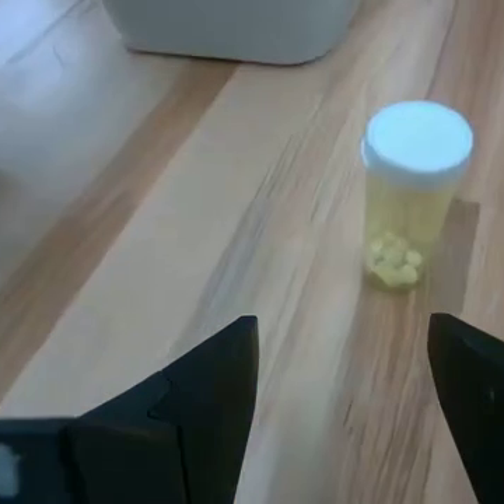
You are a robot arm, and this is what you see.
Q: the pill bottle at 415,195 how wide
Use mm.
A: 26 mm.
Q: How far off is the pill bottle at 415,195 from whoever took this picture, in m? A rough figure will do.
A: 0.12 m.
